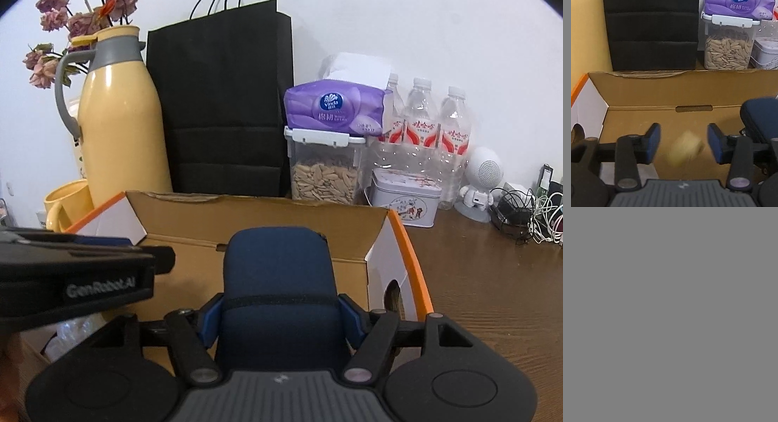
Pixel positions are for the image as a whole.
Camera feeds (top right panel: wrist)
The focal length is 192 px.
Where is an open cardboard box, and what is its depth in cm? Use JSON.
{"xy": [660, 91], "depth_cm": 28.0}
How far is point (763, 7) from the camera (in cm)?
31.7
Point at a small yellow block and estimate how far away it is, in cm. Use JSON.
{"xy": [684, 151], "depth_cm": 23.3}
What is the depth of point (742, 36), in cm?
35.9
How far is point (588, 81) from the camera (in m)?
0.247
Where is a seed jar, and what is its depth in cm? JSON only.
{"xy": [728, 47], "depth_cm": 37.4}
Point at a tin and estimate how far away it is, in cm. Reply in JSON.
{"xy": [775, 56], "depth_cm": 38.9}
